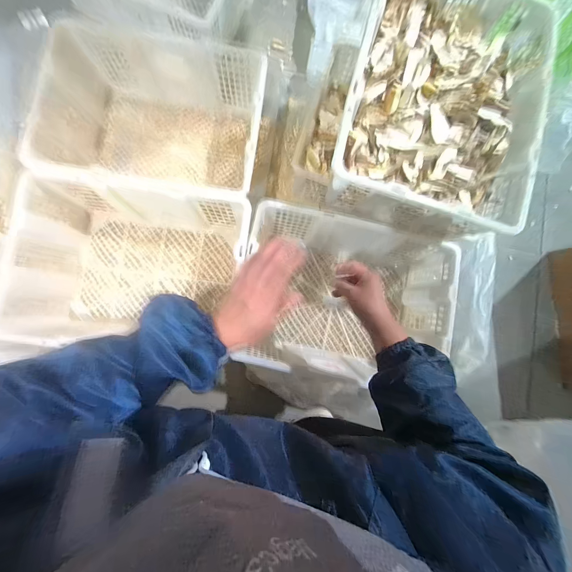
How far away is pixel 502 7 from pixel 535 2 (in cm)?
7.5

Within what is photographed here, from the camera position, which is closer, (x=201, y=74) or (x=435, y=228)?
(x=435, y=228)

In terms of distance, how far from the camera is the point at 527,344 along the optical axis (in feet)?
2.393

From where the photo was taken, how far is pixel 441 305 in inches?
23.41

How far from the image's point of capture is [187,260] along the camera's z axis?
0.688 m

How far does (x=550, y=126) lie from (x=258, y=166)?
76.7 cm

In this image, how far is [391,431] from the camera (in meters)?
0.399

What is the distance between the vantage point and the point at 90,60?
0.643m

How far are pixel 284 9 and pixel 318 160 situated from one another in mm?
574

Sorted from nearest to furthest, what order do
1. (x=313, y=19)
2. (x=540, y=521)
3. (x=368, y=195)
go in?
(x=540, y=521)
(x=368, y=195)
(x=313, y=19)

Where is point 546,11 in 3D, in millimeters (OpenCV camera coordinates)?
(499, -526, 512)

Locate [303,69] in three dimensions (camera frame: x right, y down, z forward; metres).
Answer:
(0.050, -0.630, 0.780)

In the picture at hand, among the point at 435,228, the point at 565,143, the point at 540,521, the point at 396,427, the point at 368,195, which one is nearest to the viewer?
the point at 540,521

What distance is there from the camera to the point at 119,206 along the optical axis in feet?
2.253

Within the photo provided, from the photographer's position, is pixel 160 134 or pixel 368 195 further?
pixel 160 134

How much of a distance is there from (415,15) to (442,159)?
30.1 cm

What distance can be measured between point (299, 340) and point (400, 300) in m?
0.289

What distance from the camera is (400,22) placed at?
0.515 meters

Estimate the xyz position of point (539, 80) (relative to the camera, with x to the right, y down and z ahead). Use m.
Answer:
(0.473, -0.383, 0.498)

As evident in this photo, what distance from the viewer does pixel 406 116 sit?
19.27 inches

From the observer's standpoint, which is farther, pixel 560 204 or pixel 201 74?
pixel 560 204

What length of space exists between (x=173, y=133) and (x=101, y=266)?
1.324 feet

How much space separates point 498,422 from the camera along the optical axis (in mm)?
619
